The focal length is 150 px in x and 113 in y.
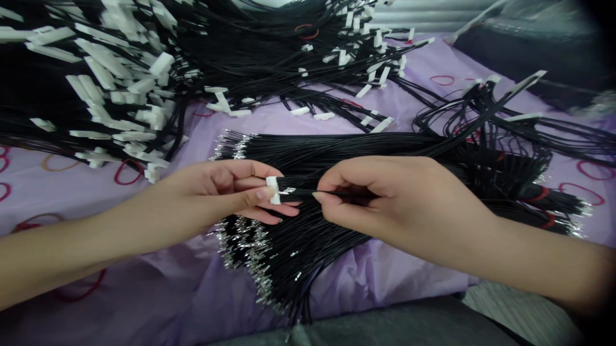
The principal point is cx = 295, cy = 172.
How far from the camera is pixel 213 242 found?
0.473 ft

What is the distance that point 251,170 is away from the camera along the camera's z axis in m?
0.129

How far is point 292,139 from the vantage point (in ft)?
0.639

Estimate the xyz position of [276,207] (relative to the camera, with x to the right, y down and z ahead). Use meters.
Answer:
(-0.017, 0.041, 0.135)

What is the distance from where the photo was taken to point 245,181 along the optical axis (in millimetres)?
129

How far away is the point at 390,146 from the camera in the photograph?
0.589 feet

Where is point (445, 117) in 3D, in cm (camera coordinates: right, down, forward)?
(19.0, -9.4, 19.2)

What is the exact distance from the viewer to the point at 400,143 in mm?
177

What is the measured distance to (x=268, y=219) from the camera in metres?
0.128

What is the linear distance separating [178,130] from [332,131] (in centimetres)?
20.2

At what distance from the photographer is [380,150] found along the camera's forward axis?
7.19 inches

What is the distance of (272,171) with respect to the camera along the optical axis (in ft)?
0.438

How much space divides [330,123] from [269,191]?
0.169 m

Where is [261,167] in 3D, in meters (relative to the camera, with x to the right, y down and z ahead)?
(-0.030, -0.006, 0.132)
